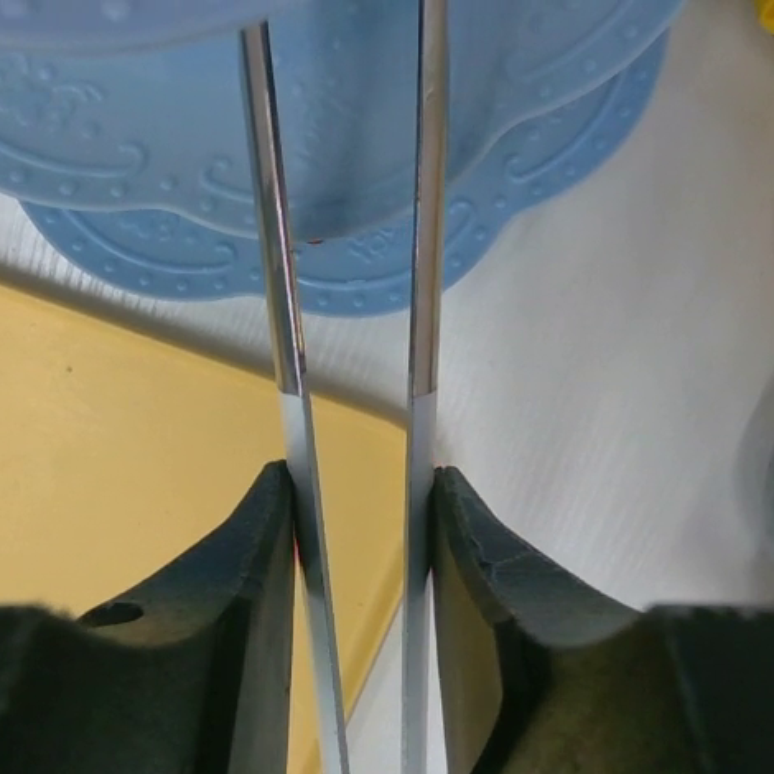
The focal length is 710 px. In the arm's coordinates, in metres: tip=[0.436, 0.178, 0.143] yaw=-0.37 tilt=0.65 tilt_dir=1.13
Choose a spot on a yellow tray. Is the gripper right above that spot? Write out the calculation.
Yellow tray: pixel (17, 448)
Spot straight below the gripper: (354, 359)
Error right in the picture ≈ -0.134 m
Error up in the picture ≈ -0.035 m
Picture right, in the arm's axes = (cos(yaw), sin(yaw)) = (cos(-0.37), sin(-0.37)) = (0.932, -0.362)
Picture up, in the arm's axes = (-sin(yaw), cos(yaw)) = (0.362, 0.932)
Move = error right · picture right + error up · picture up = -0.134 · (0.932, -0.362) + (-0.035) · (0.362, 0.932) = (-0.138, 0.016) m
Target = tip + move = (0.436, 0.178) + (-0.138, 0.016) = (0.298, 0.194) m
Length of the move = √((-0.138)² + 0.016²) = 0.139 m
Lined up (within 0.02 m)? 0.139 ≥ 0.02, so no
